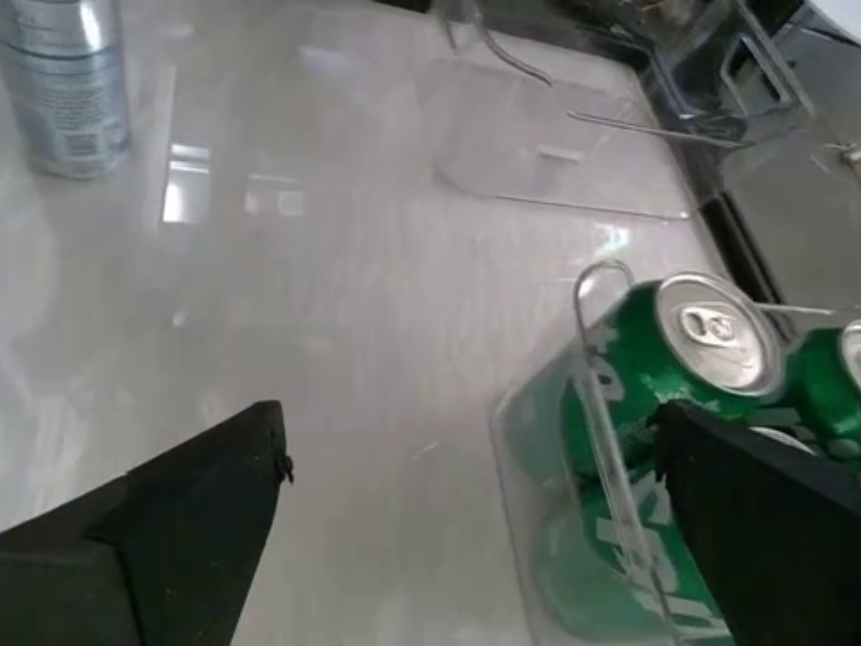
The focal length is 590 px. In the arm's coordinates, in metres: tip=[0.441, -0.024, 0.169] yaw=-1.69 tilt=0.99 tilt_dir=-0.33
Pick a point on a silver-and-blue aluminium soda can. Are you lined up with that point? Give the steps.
Silver-and-blue aluminium soda can: pixel (56, 36)
Where the gripper would land if it went straight down: (316, 589)
Offset right in the image ≈ -0.147 m
Offset up in the image ≈ 0.192 m
Image right, in the arm's axes = (cos(yaw), sin(yaw)) = (cos(-1.69), sin(-1.69)) = (-0.119, -0.993)
Image up, in the arm's axes = (-sin(yaw), cos(yaw)) = (0.993, -0.119)
Move = offset right × image right + offset up × image up = -0.147 × (-0.119, -0.993) + 0.192 × (0.993, -0.119) = (0.208, 0.123) m
Target = tip + move = (0.441, -0.024) + (0.208, 0.123) = (0.649, 0.099) m
Distance to move = √(0.208² + 0.123²) = 0.242 m
Lined up (within 0.02 m)? 0.242 ≥ 0.02, so no
